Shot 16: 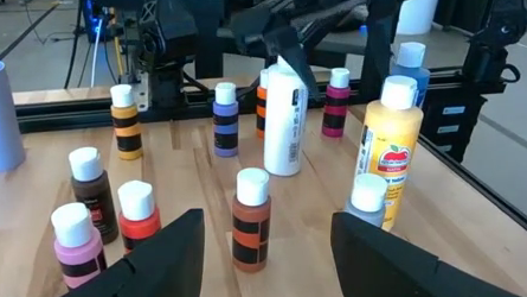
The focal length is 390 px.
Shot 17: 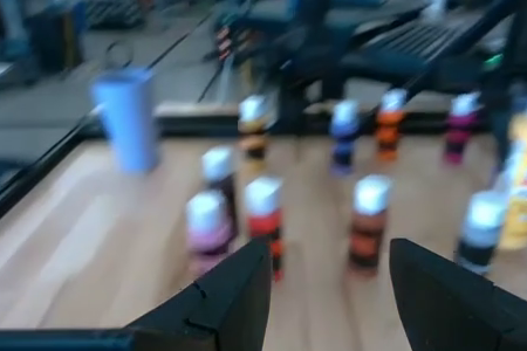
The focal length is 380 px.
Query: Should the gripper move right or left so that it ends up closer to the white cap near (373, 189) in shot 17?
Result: Right.
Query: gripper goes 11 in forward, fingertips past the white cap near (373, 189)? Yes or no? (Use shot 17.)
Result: Yes.
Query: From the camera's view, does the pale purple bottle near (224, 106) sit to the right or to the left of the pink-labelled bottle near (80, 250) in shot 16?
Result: Right.
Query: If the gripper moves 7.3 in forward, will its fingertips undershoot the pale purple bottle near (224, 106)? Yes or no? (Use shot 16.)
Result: Yes.
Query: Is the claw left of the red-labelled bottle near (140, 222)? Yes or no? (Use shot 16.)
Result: No.
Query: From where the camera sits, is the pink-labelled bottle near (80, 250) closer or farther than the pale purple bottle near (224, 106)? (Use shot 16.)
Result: Closer.
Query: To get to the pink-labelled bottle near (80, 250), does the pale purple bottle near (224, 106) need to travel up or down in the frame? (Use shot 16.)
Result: Down.
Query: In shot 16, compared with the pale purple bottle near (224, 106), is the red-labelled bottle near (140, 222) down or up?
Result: Down.
